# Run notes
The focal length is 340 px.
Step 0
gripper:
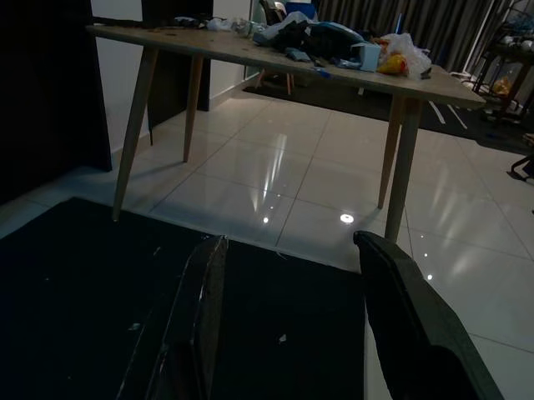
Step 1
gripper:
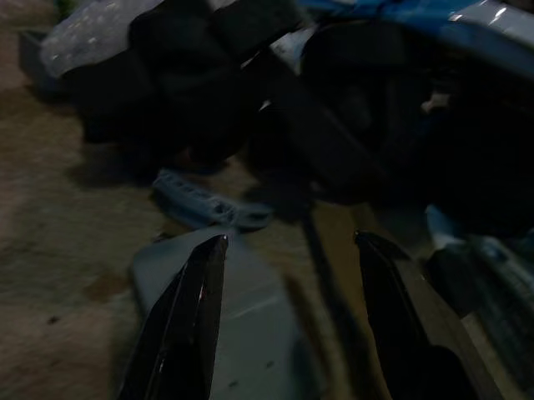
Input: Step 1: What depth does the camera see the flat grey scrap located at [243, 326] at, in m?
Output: 0.109 meters
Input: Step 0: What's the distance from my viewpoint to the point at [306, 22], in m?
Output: 1.034 meters
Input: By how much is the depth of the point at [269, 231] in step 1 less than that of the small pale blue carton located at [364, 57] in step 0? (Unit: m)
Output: 0.797 meters
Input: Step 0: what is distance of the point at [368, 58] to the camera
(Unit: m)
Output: 0.954 meters
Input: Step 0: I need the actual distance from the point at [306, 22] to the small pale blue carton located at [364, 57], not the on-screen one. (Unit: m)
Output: 0.221 meters
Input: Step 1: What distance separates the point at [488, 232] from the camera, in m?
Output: 0.165 meters
